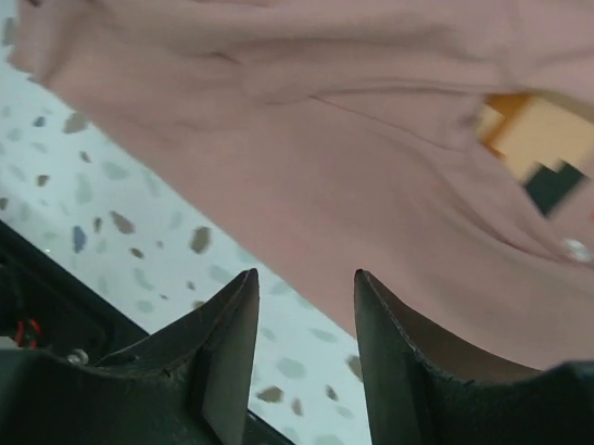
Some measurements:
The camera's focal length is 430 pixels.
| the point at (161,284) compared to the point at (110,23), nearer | the point at (110,23) |
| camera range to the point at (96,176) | 11.6 inches |
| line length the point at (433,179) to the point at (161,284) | 7.6 inches |
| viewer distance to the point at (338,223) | 9.5 inches |
